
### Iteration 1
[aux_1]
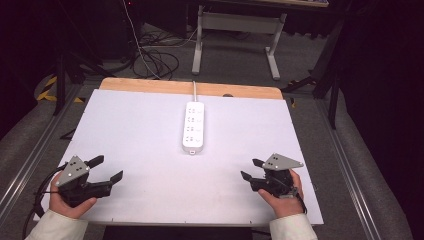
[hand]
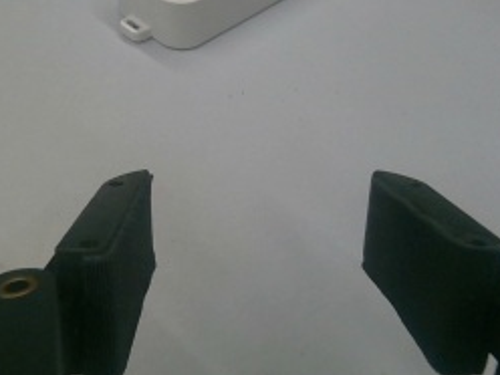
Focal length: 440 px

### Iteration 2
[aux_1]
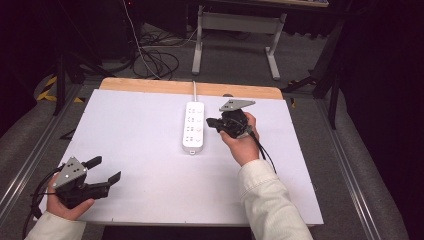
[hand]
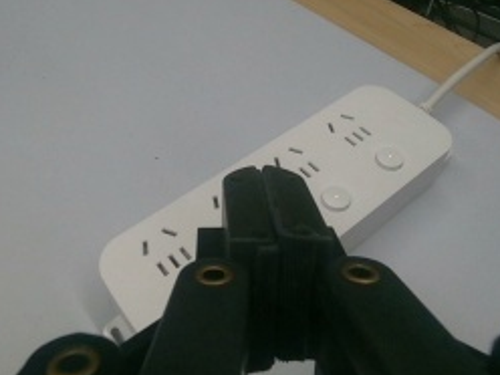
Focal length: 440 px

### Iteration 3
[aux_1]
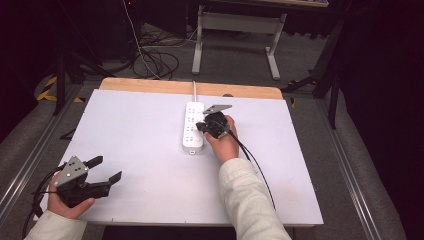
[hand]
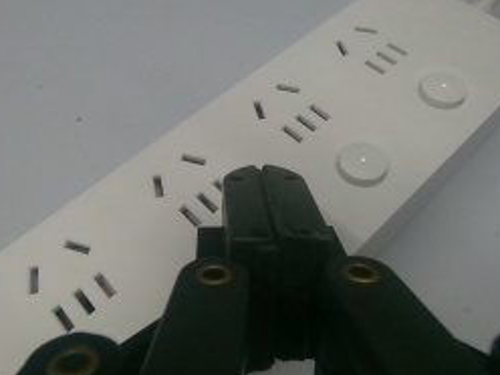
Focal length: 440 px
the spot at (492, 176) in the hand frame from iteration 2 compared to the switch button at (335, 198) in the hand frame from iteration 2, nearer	The switch button at (335, 198) in the hand frame from iteration 2
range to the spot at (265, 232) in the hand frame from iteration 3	8.0 centimeters
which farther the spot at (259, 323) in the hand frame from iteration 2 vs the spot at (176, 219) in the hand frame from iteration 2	The spot at (176, 219) in the hand frame from iteration 2
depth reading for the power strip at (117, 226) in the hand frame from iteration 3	12.1 centimeters
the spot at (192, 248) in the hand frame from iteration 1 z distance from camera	18.3 centimeters
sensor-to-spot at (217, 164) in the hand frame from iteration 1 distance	21.0 centimeters
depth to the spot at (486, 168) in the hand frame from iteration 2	29.3 centimeters
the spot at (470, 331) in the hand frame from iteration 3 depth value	14.4 centimeters
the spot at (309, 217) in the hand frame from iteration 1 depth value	20.0 centimeters
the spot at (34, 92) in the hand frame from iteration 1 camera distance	22.4 centimeters
